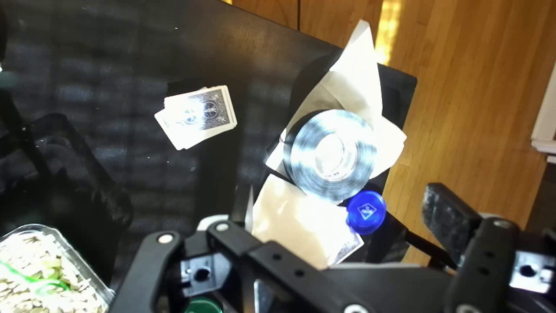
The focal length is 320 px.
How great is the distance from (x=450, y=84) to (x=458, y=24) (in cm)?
28.5

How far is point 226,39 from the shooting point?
0.49m

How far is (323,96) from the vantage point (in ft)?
1.78

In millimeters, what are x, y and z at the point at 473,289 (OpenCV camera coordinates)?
(47, 32, 77)

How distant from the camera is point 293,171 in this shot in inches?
20.77

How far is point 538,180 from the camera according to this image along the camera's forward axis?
6.167ft

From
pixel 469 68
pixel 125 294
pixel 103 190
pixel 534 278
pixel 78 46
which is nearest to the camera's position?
pixel 125 294

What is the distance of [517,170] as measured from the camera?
71.73 inches

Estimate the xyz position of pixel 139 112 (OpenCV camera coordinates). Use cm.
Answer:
(-20.9, -6.7, 47.3)

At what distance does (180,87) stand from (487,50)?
170.6cm

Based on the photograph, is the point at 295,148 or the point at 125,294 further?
the point at 295,148

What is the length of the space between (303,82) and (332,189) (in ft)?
0.62

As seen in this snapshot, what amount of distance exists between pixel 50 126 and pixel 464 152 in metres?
1.80

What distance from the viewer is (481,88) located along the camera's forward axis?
1.65 m

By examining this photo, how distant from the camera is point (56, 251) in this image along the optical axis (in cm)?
45.1

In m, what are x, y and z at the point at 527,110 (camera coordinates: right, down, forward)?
(1.371, -0.262, 1.764)

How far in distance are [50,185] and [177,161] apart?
17.8cm

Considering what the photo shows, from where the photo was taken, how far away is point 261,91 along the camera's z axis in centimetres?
51.8

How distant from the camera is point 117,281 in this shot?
1.688ft

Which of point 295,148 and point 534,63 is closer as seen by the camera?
point 295,148

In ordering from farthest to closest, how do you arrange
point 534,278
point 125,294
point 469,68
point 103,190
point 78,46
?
point 469,68 > point 103,190 > point 78,46 > point 534,278 > point 125,294

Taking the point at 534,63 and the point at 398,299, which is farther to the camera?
the point at 534,63
